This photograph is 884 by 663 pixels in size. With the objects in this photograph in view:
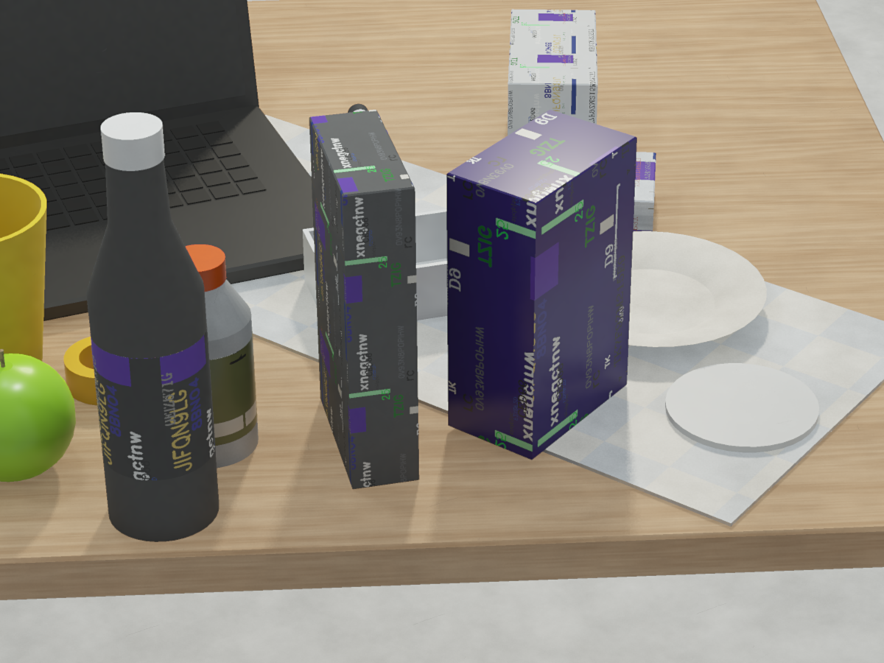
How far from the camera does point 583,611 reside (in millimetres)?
2150

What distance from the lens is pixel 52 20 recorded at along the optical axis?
1.585 m

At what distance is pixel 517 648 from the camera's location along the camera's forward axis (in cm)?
210.4

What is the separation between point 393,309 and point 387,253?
0.112 feet

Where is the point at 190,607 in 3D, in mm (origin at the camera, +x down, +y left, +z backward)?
(257, 234, -2158)

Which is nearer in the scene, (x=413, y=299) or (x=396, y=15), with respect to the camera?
(x=413, y=299)

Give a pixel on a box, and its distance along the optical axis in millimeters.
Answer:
(539, 281), 1236 millimeters

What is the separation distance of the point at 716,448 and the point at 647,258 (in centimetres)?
20.5

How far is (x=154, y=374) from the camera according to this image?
1180 millimetres

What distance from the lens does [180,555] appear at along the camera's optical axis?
122.6 centimetres

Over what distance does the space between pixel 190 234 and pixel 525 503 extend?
348 millimetres

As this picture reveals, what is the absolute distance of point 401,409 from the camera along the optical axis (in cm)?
125.4

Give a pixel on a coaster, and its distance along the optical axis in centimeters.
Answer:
[742,407], 133.0 centimeters

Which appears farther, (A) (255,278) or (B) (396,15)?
(B) (396,15)

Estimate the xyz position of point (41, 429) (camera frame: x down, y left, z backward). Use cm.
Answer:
(5.3, 21.6, -125.0)

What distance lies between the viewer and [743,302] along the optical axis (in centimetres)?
141.6

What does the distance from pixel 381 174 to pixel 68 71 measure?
0.471m

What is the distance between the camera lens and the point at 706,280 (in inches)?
57.12

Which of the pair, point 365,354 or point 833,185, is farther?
point 833,185
